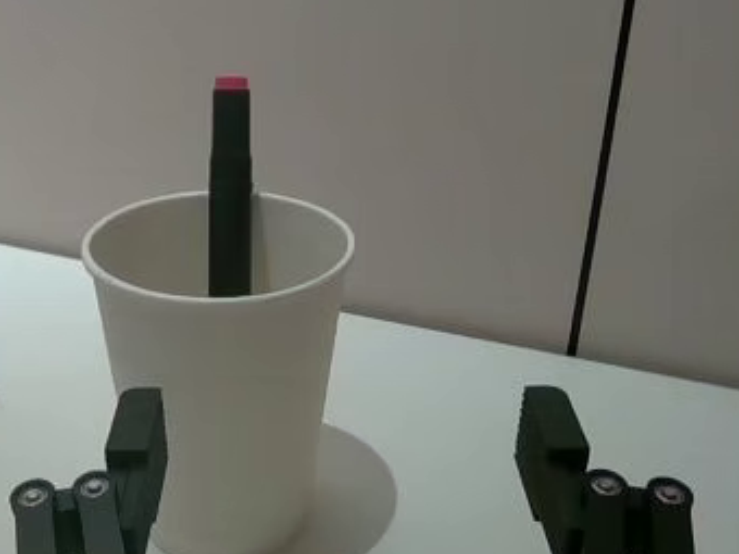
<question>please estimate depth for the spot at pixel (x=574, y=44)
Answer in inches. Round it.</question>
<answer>The depth is 15 in.</answer>
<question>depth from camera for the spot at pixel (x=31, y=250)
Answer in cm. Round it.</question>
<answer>It's roughly 52 cm from the lens.</answer>
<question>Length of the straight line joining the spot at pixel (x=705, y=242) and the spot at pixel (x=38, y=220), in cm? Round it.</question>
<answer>Roughly 37 cm.</answer>
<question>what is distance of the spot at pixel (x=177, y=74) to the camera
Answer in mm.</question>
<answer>I'd say 439 mm.</answer>
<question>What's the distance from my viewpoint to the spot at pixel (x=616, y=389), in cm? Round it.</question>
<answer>Somewhere near 42 cm.</answer>
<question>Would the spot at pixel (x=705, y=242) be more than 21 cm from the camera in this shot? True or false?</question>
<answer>true</answer>
